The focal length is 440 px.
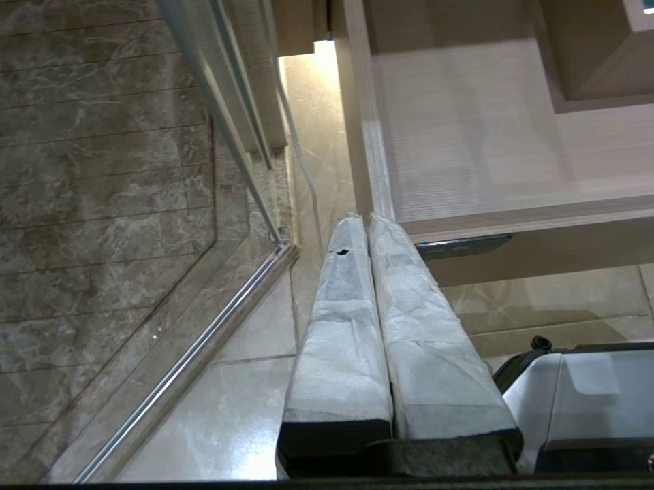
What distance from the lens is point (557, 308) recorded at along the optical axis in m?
0.714

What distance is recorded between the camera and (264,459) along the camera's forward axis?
651 millimetres

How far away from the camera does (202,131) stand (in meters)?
0.783

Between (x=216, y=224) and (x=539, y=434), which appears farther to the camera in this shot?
(x=216, y=224)

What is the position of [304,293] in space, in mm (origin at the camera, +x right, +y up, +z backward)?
(-37, -82, -720)

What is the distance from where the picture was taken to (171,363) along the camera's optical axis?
655 millimetres

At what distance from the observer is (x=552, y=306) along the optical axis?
715 millimetres

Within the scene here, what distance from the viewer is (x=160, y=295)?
69.6cm

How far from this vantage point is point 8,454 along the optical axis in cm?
63.5

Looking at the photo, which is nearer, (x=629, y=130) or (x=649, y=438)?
(x=649, y=438)

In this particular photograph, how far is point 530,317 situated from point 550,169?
30.3cm

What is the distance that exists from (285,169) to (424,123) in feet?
0.968

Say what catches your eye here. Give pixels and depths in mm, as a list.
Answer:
- tile floor [571,305]: 715 mm

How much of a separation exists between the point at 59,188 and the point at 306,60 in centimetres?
49.7

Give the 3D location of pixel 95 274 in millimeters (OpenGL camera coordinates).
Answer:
(-375, -49, -703)

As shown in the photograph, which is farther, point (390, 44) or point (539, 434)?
point (390, 44)

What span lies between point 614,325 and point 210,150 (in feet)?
2.420

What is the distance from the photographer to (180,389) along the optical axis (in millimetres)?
657
